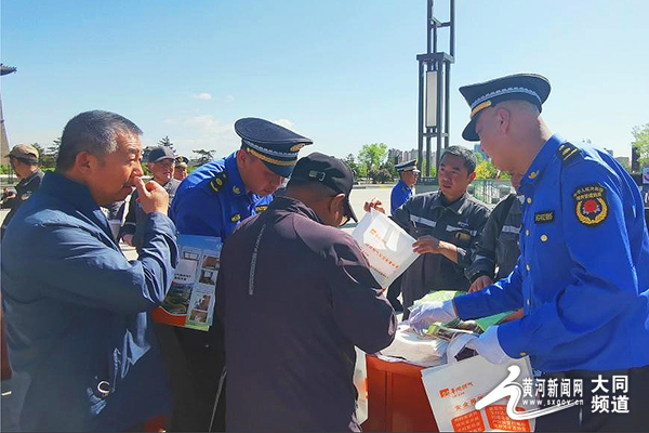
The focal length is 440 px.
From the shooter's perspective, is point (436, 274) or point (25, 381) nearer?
point (25, 381)

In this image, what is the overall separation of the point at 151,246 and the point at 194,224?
60 centimetres

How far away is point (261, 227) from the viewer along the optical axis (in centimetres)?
151

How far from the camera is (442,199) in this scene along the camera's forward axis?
11.9 feet

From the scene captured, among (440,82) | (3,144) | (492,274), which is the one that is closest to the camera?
(492,274)

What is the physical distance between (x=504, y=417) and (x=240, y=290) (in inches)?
39.9

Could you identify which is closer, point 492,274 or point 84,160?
point 84,160

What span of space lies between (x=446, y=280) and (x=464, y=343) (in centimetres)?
184

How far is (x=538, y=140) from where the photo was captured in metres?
1.66

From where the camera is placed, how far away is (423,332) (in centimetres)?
196

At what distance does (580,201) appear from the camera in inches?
54.5

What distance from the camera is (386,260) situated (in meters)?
2.12

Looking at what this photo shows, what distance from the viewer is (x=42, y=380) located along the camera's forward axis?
4.58 ft

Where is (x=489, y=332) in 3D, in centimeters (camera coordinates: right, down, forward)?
(57, 40, 155)

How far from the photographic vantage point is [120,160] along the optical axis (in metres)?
1.60

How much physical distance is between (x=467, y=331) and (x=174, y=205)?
5.09ft

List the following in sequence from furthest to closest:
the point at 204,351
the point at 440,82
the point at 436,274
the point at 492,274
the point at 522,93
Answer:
the point at 440,82 → the point at 436,274 → the point at 492,274 → the point at 204,351 → the point at 522,93

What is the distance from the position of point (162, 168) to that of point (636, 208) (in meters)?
4.88

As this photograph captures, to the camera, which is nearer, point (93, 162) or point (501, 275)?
point (93, 162)

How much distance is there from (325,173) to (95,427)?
1.13 m

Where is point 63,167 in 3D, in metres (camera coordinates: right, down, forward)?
(-0.91, -0.17, 1.54)

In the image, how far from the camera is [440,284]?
3479 millimetres

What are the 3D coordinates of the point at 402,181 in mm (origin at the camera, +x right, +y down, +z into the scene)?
(1253, -562, 7098)
